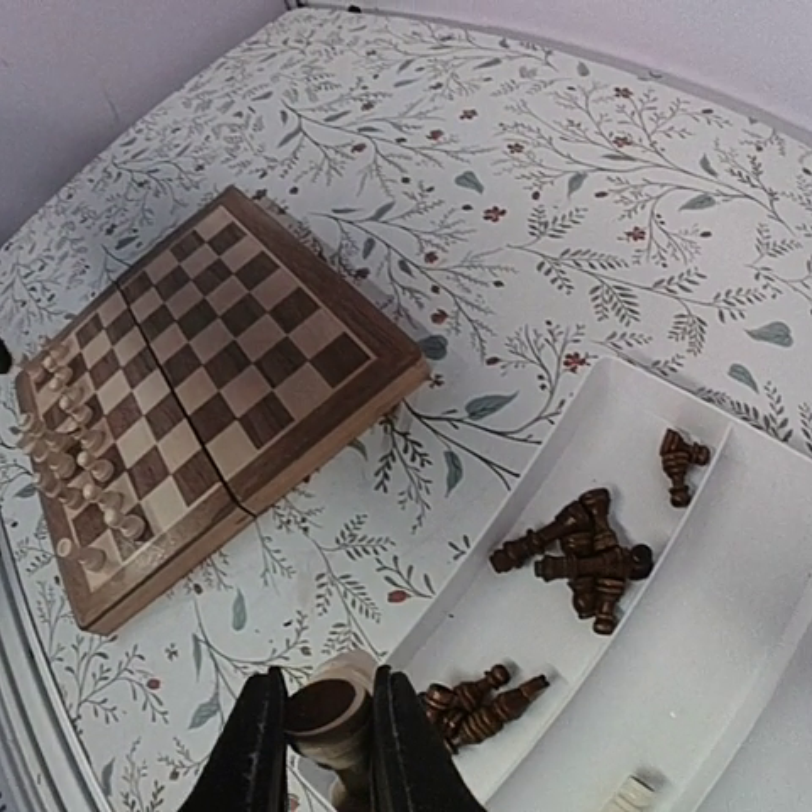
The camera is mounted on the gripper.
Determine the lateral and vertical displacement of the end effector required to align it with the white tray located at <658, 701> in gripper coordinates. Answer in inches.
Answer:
right: 6.3 inches, down: 5.2 inches
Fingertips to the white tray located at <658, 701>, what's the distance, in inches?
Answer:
8.6 inches
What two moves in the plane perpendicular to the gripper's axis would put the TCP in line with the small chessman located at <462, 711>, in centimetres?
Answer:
right: 6.7 centimetres, down: 14.8 centimetres
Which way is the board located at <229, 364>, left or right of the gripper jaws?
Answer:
left
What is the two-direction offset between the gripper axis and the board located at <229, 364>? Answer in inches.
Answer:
left: 2.5 inches, down: 2.3 inches
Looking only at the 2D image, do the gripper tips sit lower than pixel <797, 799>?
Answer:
no
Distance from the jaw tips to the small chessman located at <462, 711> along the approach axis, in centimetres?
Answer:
9.4 centimetres
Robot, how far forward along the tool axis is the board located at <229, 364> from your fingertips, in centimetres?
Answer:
30.8 centimetres
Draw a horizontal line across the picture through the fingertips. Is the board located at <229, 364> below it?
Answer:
no
